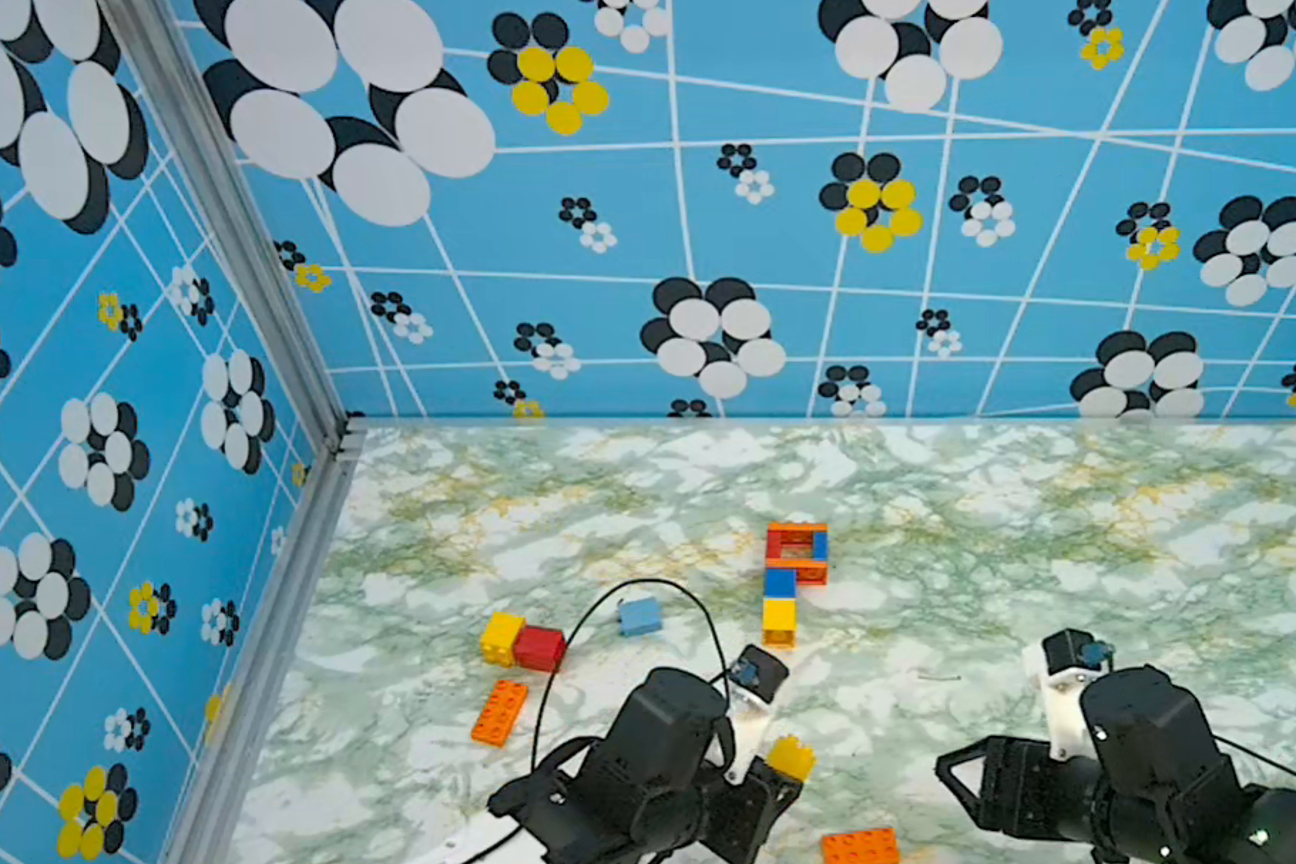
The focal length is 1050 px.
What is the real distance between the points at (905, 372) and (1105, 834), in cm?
65.8
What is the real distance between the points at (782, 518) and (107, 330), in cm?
63.6
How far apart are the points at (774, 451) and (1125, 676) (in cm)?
61.2
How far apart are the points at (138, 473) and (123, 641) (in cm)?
14.6
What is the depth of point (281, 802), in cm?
93.6
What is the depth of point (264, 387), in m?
1.131
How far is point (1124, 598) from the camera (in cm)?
107.3
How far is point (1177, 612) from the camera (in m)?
1.059
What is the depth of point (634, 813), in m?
0.643
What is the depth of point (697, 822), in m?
0.711
